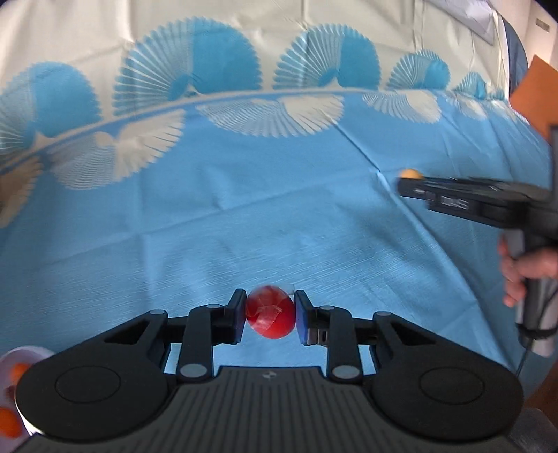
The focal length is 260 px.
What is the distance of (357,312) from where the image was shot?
0.721 ft

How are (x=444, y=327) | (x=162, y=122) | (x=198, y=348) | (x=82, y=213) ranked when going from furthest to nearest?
(x=162, y=122) > (x=82, y=213) > (x=444, y=327) > (x=198, y=348)

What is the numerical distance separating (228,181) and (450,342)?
29.5 centimetres

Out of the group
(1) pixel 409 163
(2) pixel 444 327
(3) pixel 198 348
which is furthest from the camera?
(1) pixel 409 163

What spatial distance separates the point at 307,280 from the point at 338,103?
0.376m

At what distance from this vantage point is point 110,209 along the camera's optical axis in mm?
289

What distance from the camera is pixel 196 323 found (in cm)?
8.7

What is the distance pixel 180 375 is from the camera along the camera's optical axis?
57mm

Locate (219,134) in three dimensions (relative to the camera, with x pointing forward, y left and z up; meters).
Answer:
(0.380, 0.083, 0.155)

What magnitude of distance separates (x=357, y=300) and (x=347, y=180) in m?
0.163

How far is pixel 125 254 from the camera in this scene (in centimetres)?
25.2

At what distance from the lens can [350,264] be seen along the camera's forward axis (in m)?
0.250

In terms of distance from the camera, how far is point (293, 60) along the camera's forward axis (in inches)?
16.76

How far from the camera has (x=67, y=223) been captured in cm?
27.3

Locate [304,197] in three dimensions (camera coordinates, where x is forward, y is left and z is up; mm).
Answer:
(303, -38, 43)

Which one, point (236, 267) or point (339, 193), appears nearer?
point (236, 267)

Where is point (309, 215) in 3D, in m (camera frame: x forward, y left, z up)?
(0.288, -0.042, 0.020)

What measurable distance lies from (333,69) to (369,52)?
108 mm

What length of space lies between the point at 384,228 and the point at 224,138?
26.3cm

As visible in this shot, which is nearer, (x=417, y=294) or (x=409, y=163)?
(x=417, y=294)

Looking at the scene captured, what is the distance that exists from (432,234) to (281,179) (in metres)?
0.201

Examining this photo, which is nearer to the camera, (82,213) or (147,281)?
(147,281)

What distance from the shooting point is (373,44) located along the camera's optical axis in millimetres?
438
